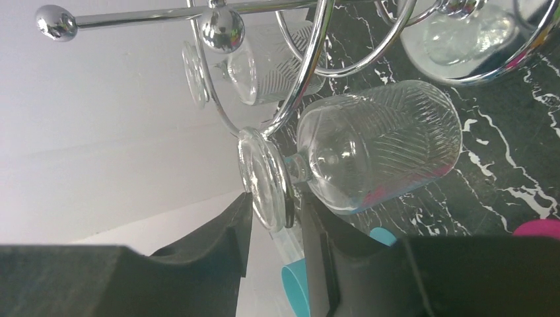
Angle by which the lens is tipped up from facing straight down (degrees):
67 degrees
